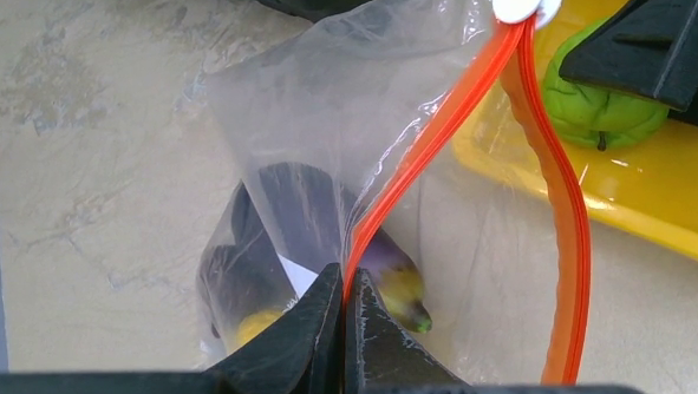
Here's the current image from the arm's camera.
**Question:** Depth reading at the surface at <502, 112>? Roughly is fine.
**Answer:** 0.30m.

**Question:** The surface at <103, 165>: less than 0.8m from camera?
**Answer:** Yes.

**Question:** hey which is further back, the surface at <76, 165> or the surface at <403, 307>
**Answer:** The surface at <76, 165>.

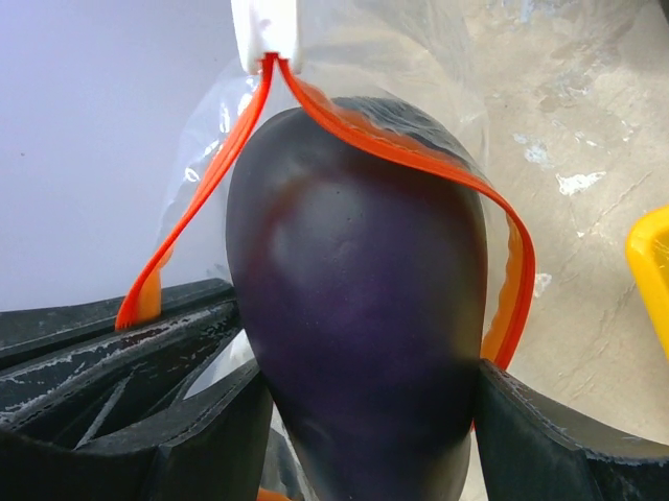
**Question:** Depth reading at the surface at <522, 204>? Roughly is fine.
**Answer:** 0.31m.

**Question:** The surface at <627, 212>: less than 0.58m from camera?
**Answer:** Yes.

**Question:** hey which is further back, the surface at <138, 454> or the surface at <27, 400>
**Answer:** The surface at <27, 400>.

